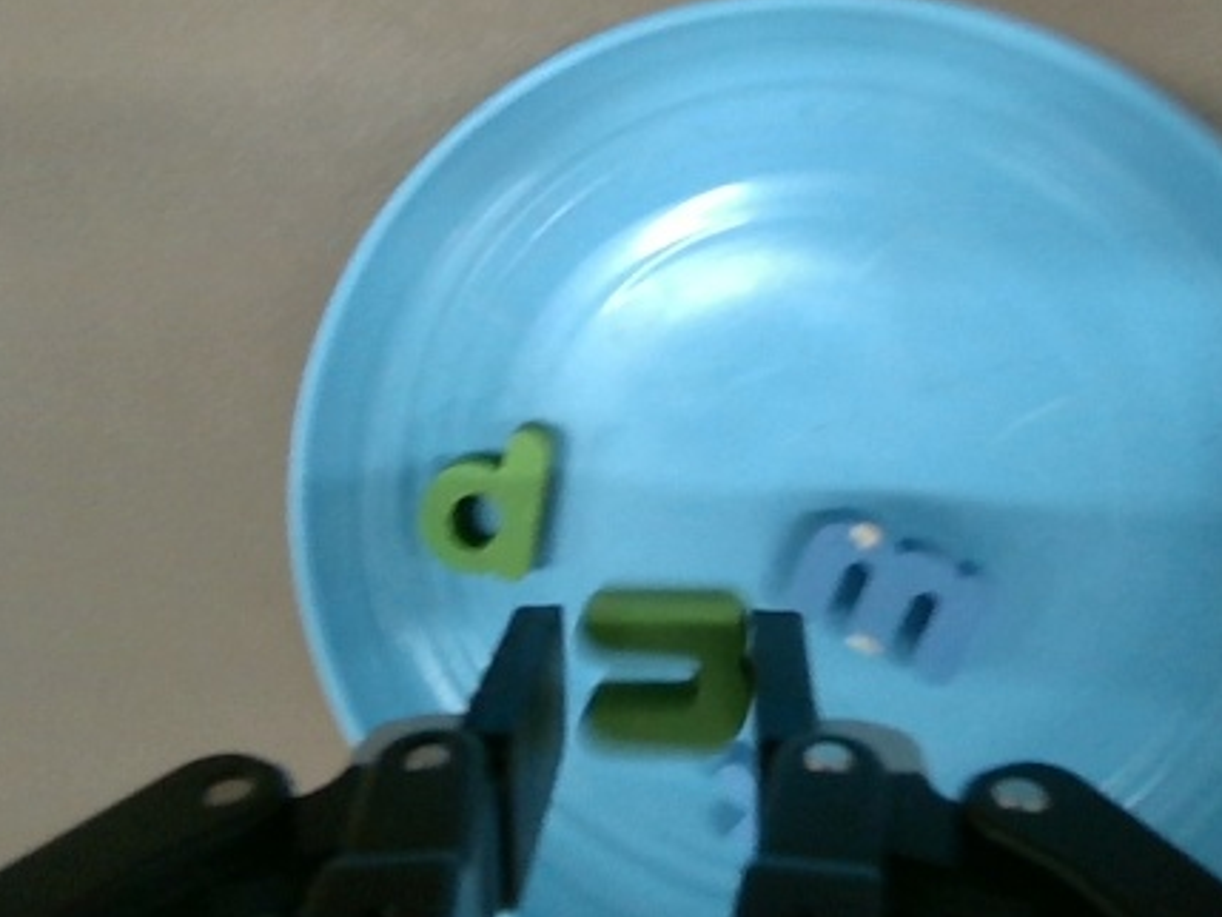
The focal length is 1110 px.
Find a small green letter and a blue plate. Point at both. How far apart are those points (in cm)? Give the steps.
Small green letter: at (488, 505), depth ≈ 22.8 cm
Blue plate: at (867, 263), depth ≈ 21.1 cm
Offset in the image plane ≈ 9.1 cm
Depth offset = 22.8 − 21.1 = 1.7 cm
Straight-line distance = √(offset in the image plane² + depth offset²) = √(9.1² + 1.7²) = 9.3 cm
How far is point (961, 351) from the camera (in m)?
0.210
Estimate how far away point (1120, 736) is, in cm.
21.1
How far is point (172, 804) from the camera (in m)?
0.108
